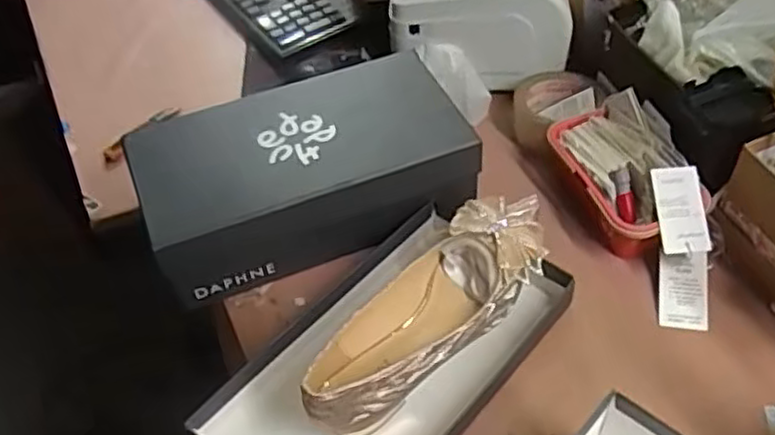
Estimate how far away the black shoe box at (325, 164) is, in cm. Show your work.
Opposite edges: (146, 232), (477, 132)
Actual size ~ 33.1 cm
Size in pixels = sqrt((477 - 146)**2 + (232 - 132)**2) = 346 px
Focal length ~ 710 px
Distance from the camera = focal length * actual size / size in pixels = 710 * 33.1 / 346 = 67.9 cm
